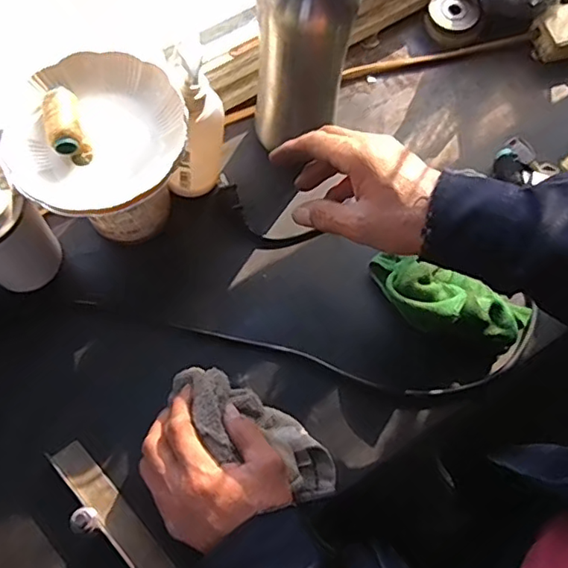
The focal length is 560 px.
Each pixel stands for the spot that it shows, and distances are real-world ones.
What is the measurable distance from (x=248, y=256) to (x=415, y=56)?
0.305 meters

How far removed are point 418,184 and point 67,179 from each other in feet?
0.885

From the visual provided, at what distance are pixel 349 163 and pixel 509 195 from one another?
0.104 meters

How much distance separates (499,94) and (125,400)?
0.510 meters

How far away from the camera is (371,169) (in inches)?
14.63

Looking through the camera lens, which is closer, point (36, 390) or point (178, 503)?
point (178, 503)

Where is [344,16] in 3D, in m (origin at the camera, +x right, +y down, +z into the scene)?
(0.048, -0.211, 0.445)

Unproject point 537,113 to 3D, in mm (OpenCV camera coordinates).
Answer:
(280, -188, 629)

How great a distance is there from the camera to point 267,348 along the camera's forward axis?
516 millimetres

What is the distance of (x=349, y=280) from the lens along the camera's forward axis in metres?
0.552

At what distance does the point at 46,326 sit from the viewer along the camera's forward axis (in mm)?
513

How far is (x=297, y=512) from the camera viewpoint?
440 millimetres

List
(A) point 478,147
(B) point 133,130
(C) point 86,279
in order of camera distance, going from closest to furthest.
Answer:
1. (B) point 133,130
2. (C) point 86,279
3. (A) point 478,147

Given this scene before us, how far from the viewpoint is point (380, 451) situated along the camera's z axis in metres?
0.495

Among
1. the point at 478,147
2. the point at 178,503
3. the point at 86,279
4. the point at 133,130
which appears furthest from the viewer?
the point at 478,147

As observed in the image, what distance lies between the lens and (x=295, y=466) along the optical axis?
18.31 inches

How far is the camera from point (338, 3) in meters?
0.429

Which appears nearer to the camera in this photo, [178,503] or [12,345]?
[178,503]

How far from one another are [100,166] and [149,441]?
224 millimetres

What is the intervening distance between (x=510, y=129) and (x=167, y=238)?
388 millimetres

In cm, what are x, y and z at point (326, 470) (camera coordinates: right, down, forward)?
(3.6, 15.9, 48.0)

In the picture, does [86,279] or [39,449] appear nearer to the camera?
[39,449]

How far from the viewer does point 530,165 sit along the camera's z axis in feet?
1.942
